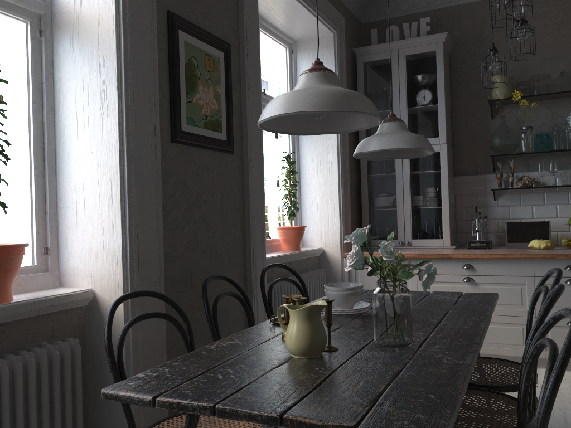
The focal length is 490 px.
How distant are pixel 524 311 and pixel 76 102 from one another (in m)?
3.27

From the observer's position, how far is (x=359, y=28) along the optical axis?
16.4ft

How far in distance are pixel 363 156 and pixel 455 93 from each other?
2.66 metres

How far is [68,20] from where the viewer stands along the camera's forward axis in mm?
2111

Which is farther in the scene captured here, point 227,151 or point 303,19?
point 303,19

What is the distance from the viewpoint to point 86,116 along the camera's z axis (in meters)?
2.07

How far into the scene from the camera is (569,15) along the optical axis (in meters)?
4.30

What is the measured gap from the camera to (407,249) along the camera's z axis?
4.47m

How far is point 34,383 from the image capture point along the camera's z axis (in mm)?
1744

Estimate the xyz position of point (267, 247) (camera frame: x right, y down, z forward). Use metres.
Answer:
(-0.31, 0.26, 3.85)

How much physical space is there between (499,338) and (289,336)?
2.72 metres

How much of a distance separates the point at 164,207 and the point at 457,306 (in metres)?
1.44

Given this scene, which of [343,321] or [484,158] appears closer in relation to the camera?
[343,321]

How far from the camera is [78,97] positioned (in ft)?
6.85

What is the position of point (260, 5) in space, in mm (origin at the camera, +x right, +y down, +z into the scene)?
(-348, -1553, 3683)

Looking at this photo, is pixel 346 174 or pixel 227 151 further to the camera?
pixel 346 174

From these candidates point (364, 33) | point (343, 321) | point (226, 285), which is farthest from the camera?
point (364, 33)

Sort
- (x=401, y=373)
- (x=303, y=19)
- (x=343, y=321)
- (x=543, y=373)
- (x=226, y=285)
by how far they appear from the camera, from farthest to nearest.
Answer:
(x=303, y=19), (x=543, y=373), (x=226, y=285), (x=343, y=321), (x=401, y=373)

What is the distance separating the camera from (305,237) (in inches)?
174

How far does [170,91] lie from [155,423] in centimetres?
142

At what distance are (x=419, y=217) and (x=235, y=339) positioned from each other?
2939 mm

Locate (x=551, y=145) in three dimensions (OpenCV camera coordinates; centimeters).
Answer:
(208, -58, 419)

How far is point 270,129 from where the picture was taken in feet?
5.25
